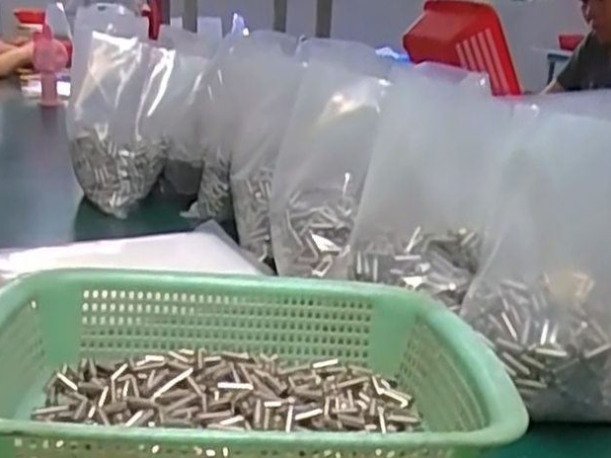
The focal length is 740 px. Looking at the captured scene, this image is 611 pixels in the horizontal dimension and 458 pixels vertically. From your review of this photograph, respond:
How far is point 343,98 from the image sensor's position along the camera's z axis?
2.340 ft

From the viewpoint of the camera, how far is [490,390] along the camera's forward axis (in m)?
0.395

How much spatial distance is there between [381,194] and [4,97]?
152.2 centimetres

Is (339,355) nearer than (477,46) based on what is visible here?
Yes

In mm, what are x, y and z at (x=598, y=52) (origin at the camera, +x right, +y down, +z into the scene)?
(595, -357, 1491)

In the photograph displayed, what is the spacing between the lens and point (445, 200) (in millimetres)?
609

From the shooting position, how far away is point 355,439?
335mm

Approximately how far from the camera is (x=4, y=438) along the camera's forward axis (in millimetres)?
314

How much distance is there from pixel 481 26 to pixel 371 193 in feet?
2.491

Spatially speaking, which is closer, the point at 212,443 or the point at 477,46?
the point at 212,443

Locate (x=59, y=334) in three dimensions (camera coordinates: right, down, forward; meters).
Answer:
(-0.166, 0.071, 0.497)

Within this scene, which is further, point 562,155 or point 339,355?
point 339,355

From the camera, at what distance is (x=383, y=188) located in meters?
0.571

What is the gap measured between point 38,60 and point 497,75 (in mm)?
1012

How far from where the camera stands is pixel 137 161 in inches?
35.27

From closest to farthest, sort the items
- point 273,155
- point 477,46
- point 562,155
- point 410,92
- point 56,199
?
point 562,155, point 410,92, point 273,155, point 56,199, point 477,46

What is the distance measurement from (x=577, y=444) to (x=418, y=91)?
0.267 metres

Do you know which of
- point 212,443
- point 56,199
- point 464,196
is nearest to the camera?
point 212,443

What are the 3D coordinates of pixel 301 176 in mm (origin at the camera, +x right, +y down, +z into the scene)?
(-4, -51, 712)

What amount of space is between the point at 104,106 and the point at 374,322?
1.798 feet

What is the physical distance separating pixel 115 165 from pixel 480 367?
60.1cm

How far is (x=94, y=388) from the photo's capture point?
0.457m

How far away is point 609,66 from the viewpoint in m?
1.507
